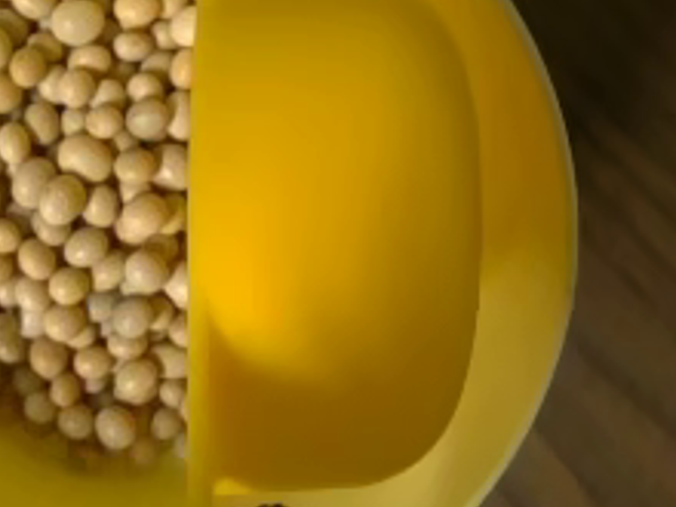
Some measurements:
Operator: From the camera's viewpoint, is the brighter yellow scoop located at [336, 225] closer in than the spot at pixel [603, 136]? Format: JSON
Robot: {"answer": true}
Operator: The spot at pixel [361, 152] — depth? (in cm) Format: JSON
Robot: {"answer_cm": 10.1}
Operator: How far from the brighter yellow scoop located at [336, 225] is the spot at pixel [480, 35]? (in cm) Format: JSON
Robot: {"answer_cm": 4.8}
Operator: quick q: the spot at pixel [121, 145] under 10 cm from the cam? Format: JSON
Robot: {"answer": false}
